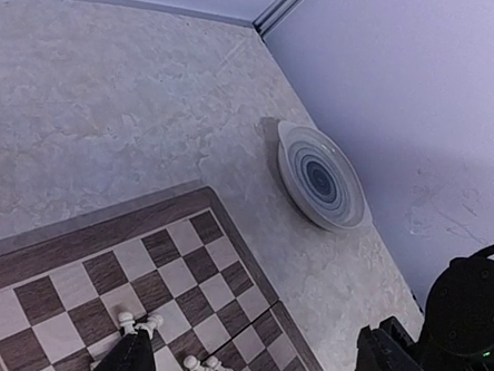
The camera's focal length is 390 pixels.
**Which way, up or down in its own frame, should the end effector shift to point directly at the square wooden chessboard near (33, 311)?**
down

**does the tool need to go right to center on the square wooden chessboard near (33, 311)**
No

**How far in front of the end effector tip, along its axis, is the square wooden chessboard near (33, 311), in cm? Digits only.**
10.1

